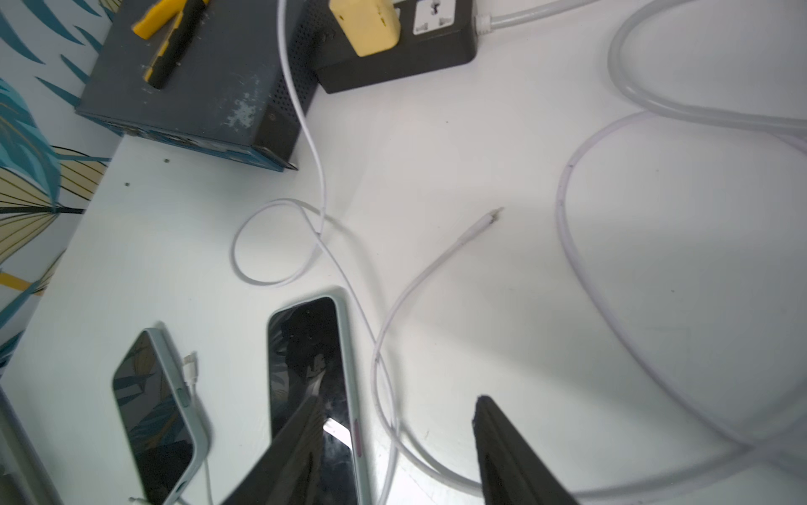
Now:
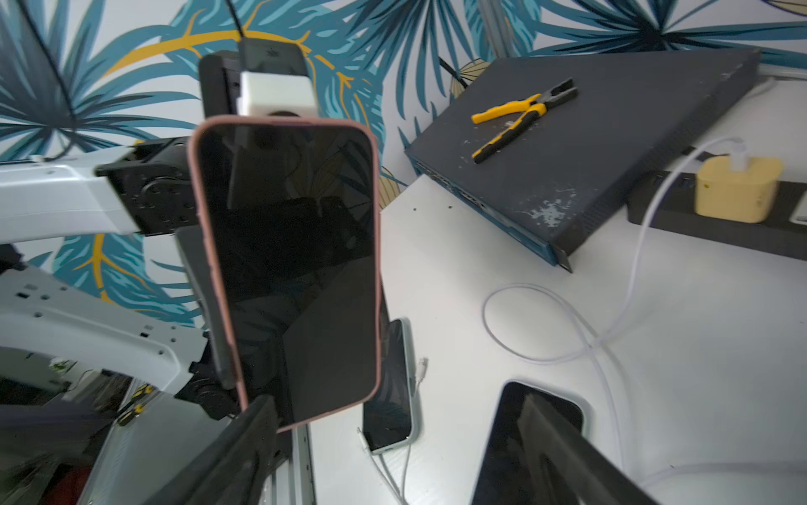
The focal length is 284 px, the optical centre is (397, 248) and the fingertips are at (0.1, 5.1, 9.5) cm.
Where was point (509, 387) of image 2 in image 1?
[273, 320]
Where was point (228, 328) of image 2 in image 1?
out of view
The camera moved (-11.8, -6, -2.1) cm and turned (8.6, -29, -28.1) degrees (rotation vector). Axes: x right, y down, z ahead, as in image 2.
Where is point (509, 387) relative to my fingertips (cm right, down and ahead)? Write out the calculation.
Match in image 1: (273, 320)
Lens distortion: small
Corrected for the turn = (273, 320) rotated by (-8.6, 29, 28.1) degrees = (390, 326)
Shift in x = 390 - 509 = -119 px
Pixels from centre = 390 - 397 = -7 px
Depth = (focal length × move right - pixels from centre × move ahead) / shift = (284 × (-11.8) - (-7) × (-2.1)) / (-119) = (-3351.2 - 14.7) / (-119) = -3365.9 / (-119) = 28.3 cm
Right of the camera ≈ 11.2 cm
Down from the camera ≈ 12.9 cm
From the fingertips = (right, down, depth) - fingertips = (11.2, 12.9, 28.3) - (0.1, 5.1, 9.5) = (11.1, 7.8, 18.8) cm
Between the fingers? no
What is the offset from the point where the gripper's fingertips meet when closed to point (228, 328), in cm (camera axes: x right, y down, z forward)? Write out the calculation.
Match in image 1: out of view, so can't triangulate
Depth by eye ≈ 12.4 cm
Right of the camera ≈ -7.4 cm
Down from the camera ≈ 3.3 cm
From the fingertips = (right, down, depth) - fingertips = (-7.4, 3.3, 12.4) - (0.1, 5.1, 9.5) = (-7.5, -1.8, 2.9) cm
Between the fingers? no
